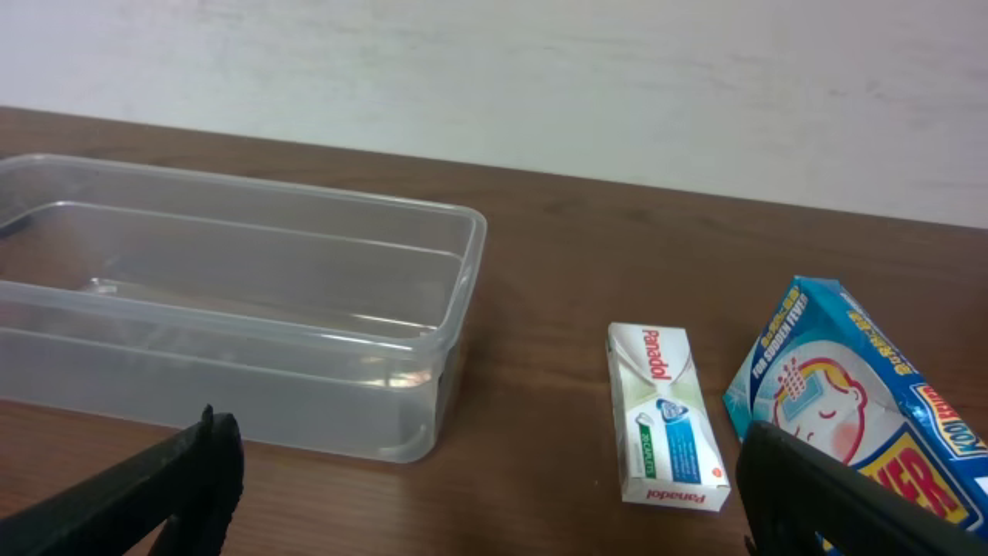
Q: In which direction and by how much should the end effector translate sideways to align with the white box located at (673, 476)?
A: 3.7 in to the right
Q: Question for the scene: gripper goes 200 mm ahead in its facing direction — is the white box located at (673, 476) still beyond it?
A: No
